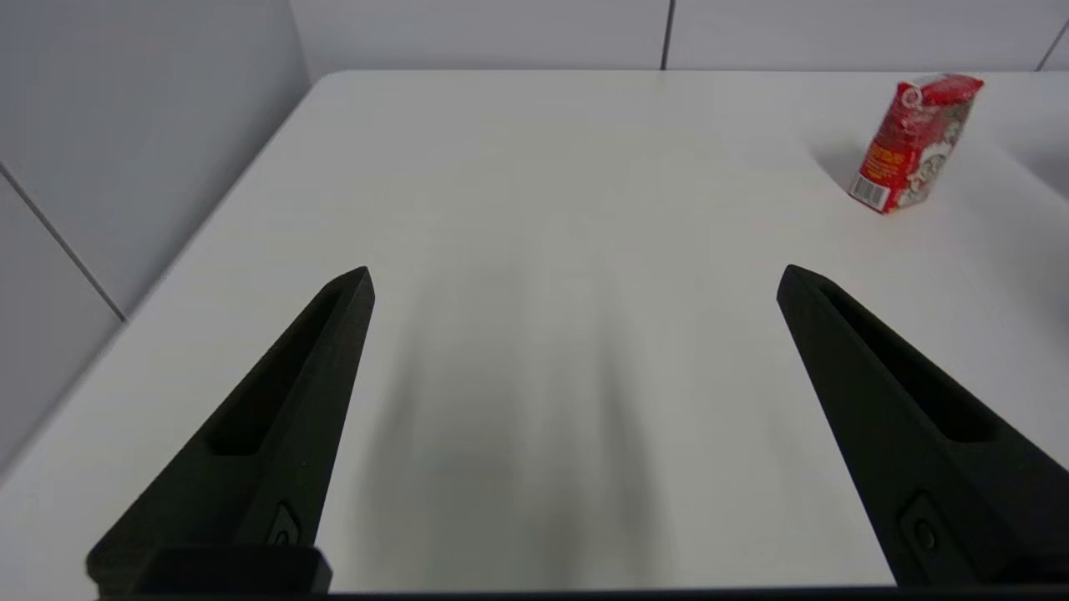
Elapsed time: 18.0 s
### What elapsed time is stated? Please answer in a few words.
18.0 s

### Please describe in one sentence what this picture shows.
Two dark gripper jaws are open above a white surface, with a small, mostly red package standing near the far right and pale panels in the background.

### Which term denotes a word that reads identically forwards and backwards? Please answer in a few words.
A palindrome

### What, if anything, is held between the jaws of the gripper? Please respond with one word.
Nothing

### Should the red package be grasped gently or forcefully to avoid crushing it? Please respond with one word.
Gently

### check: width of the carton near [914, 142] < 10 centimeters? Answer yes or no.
Yes.

